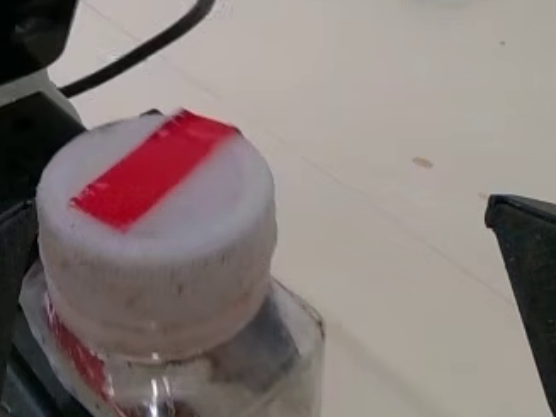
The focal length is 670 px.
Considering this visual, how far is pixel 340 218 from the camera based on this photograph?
1.266ft

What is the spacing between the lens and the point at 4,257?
8.6 centimetres

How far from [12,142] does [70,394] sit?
0.248ft

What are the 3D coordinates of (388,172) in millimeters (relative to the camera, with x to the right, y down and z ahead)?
(66, -22, 420)

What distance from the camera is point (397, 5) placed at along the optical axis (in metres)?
0.610

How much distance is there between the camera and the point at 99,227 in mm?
103

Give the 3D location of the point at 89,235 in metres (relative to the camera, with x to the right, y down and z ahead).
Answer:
(-0.029, 0.004, 0.102)

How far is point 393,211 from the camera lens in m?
0.392

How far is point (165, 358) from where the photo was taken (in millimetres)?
115

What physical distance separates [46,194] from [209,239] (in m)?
0.030

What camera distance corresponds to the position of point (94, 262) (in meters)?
0.102

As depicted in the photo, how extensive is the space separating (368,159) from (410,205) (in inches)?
1.83

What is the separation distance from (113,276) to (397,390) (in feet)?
0.743

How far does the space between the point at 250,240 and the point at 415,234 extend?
0.283 m

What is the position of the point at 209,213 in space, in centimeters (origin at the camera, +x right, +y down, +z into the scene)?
(-1.1, 0.1, 10.7)

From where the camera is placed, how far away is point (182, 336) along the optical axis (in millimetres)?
112

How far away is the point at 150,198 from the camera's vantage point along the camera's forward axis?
0.357 feet
